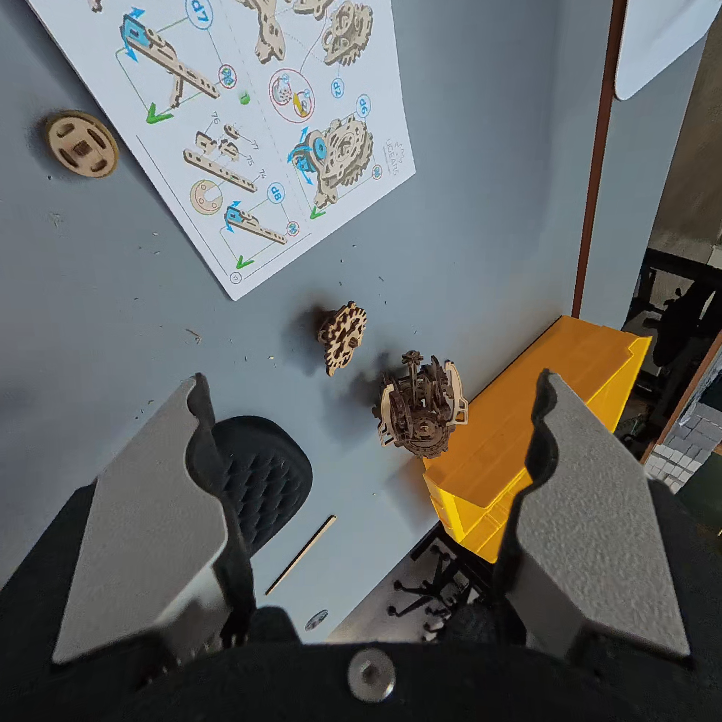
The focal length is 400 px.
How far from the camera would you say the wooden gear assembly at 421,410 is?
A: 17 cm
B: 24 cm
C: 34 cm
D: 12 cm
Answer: C: 34 cm
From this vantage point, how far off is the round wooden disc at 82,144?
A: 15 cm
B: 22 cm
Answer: A: 15 cm
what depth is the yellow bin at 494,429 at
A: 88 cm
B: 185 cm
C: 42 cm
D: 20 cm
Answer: C: 42 cm
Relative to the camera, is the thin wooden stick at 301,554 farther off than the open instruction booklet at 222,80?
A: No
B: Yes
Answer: B: Yes
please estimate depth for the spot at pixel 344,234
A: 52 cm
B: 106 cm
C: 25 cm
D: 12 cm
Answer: C: 25 cm
